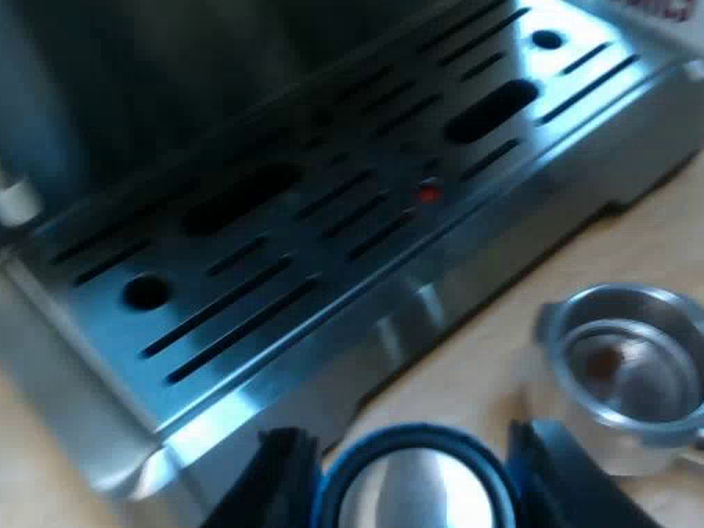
Q1. I want to know how far the blue tamper near 412,524 is from the camera.
A: 13 mm
B: 49 mm
C: 25 mm
D: 96 mm
A1. D

Q2. How much distance separates the camera from the spot at pixel 288,228?
A: 331 mm
B: 171 mm
A2. A

Q3. Distance from camera: which is greater, the spot at pixel 473,311 or the spot at pixel 429,495?
A: the spot at pixel 429,495
B: the spot at pixel 473,311
A3. B

Q4. The spot at pixel 624,122 is how far from the camera?
A: 227 mm
B: 142 mm
C: 363 mm
A4. C

Q5. If you measured straight from the blue tamper near 412,524 to the spot at pixel 473,311 with a ruler, what would you get?
A: 931 mm
B: 276 mm
C: 150 mm
D: 507 mm
A5. B

